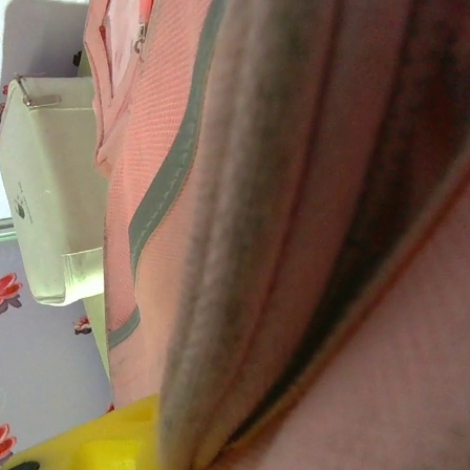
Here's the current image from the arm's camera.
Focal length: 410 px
Which way should the gripper drift, right or left, to steer clear of the white case at (56, 191)?
A) left
B) right
Answer: B
A person stands in front of the camera, facing it. Which of their hands, left or right, is nearer to the white case at (56, 191)?
A) left
B) right
Answer: B
